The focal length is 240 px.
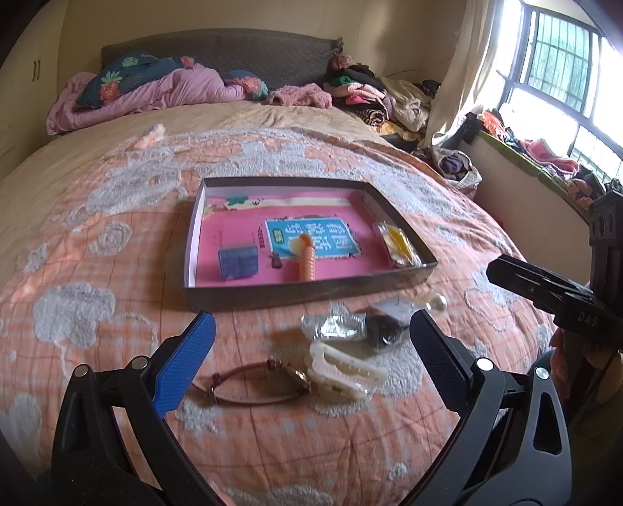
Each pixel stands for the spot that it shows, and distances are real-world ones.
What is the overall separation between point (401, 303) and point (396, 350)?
5.3 cm

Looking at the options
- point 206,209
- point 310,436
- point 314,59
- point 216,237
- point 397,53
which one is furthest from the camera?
point 397,53

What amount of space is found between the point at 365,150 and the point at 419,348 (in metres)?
0.727

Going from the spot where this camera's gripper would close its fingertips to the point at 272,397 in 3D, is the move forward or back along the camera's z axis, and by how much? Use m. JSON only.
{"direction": "forward", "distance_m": 0.044}

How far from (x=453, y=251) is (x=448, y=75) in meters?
1.833

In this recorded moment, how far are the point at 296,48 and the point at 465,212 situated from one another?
1919mm

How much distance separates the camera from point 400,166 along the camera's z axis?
0.681 m

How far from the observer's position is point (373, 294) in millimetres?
282

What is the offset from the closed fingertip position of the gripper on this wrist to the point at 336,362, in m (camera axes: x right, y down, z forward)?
(0.022, 0.065, 0.061)

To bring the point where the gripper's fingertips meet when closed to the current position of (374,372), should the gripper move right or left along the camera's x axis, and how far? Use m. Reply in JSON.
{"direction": "right", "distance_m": 0.057}

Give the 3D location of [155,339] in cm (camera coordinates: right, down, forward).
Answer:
(-14.7, 8.6, 18.0)

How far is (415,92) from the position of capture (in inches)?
60.43

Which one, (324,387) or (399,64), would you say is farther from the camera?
(399,64)

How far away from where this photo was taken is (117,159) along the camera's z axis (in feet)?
1.440

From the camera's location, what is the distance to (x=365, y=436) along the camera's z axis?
0.519 feet

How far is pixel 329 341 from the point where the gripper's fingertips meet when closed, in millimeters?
93

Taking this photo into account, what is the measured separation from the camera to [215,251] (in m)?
0.283

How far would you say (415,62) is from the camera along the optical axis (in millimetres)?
1668

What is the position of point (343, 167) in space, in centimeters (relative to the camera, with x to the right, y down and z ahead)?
(8.2, -20.4, 58.0)

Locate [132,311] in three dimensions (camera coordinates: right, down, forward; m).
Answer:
(-0.184, 0.066, 0.192)

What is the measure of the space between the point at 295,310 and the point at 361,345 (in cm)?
7.9

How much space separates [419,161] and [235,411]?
829mm

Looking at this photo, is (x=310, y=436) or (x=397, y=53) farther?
(x=397, y=53)

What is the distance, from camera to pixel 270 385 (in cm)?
18.2

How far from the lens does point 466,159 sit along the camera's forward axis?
1387 mm

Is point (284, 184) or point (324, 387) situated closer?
point (324, 387)

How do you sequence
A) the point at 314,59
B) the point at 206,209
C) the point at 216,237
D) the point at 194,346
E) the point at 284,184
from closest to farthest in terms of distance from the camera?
the point at 194,346
the point at 216,237
the point at 206,209
the point at 284,184
the point at 314,59
